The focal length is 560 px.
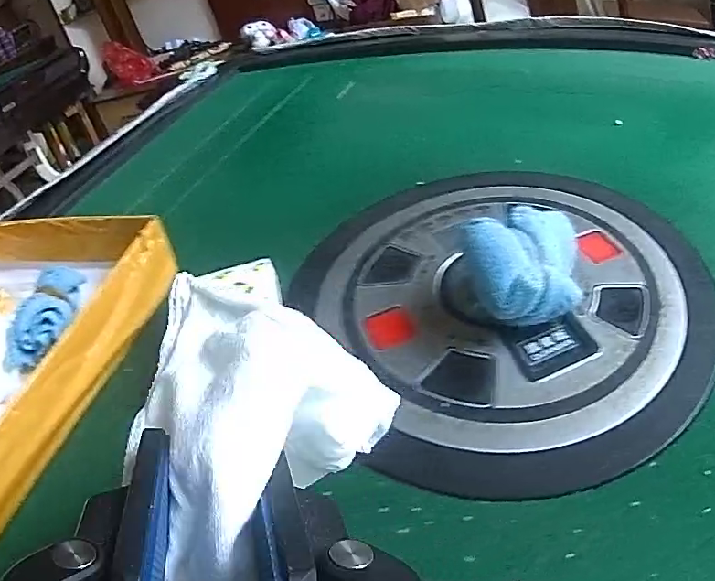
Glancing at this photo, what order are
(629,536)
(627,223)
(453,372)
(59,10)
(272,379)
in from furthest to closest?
(59,10), (627,223), (453,372), (629,536), (272,379)

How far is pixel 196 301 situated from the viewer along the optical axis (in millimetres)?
144

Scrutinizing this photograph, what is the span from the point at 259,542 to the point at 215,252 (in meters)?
0.285

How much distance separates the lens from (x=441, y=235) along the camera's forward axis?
31.3 centimetres

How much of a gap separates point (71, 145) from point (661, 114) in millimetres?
2677

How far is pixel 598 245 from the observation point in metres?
0.280

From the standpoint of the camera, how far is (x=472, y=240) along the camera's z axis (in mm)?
236

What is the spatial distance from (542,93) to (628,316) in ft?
0.878

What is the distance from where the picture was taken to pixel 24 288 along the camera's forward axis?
1.135ft

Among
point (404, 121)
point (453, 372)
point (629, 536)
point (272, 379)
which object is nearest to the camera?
point (272, 379)

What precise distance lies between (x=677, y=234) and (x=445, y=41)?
396 millimetres

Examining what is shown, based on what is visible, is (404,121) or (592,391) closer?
(592,391)

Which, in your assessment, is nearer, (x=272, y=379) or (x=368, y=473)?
(x=272, y=379)

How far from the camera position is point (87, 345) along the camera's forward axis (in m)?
0.258

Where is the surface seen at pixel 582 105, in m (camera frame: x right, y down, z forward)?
(0.188, -0.144, 0.412)

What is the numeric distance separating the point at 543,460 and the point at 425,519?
49mm

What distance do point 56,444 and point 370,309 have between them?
0.552ft

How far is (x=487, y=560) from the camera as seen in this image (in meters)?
0.169

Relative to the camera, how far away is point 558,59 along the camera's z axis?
499 mm

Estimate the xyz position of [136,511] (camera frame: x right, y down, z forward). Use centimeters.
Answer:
(-3.4, 3.6, 8.1)

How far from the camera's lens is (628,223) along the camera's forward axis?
0.289 metres

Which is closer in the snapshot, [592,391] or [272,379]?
[272,379]

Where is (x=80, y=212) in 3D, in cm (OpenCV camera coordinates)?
(-24.0, -7.2, 45.1)
